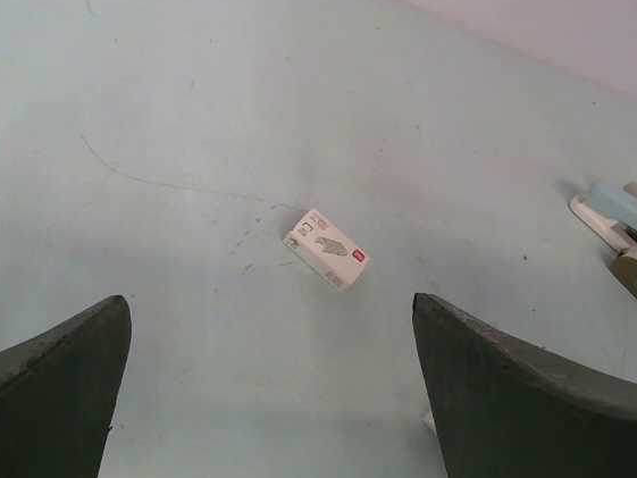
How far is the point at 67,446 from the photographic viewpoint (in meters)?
0.099

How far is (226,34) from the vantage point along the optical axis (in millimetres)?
445

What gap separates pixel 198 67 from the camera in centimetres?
40.2

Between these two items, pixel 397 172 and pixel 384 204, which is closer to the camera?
pixel 384 204

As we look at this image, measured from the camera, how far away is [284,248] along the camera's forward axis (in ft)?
1.108

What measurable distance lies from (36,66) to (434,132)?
363 millimetres

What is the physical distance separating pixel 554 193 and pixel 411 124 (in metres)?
0.182

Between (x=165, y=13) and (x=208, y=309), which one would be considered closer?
(x=208, y=309)

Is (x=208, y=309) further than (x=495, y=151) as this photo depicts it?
No

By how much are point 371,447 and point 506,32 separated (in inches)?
24.70

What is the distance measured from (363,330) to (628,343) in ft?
0.911

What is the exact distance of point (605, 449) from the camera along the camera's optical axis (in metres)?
0.067

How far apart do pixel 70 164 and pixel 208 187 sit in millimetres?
90

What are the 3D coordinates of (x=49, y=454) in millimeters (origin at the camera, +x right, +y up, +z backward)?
(-53, -43, -91)

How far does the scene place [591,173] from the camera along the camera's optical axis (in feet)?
2.013

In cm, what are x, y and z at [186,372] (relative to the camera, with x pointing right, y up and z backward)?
(-7.2, -7.3, -25.9)

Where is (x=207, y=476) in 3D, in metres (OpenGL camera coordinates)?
(-0.056, -0.118, -0.236)

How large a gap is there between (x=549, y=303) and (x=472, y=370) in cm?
36.7

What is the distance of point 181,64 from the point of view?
1.298 ft

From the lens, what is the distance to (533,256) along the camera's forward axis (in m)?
0.465

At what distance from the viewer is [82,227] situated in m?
0.277

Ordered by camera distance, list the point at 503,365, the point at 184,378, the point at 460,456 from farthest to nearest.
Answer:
the point at 184,378 → the point at 460,456 → the point at 503,365

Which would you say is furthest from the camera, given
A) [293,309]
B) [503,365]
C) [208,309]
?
[293,309]
